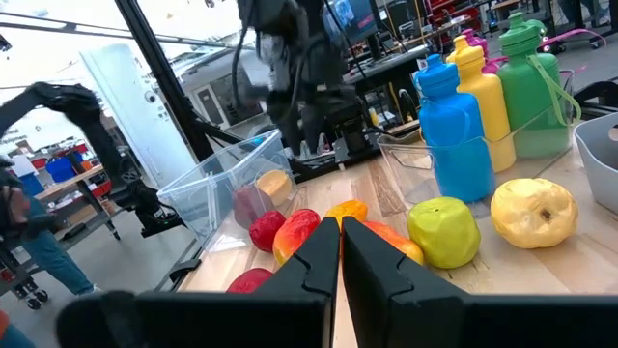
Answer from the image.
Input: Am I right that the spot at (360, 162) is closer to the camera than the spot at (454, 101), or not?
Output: No
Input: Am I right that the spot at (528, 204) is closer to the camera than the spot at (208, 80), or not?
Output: Yes
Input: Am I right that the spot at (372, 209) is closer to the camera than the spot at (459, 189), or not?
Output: No
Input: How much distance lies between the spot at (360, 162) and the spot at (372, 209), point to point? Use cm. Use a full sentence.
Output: The straight-line distance between the spot at (360, 162) and the spot at (372, 209) is 24.4 centimetres.
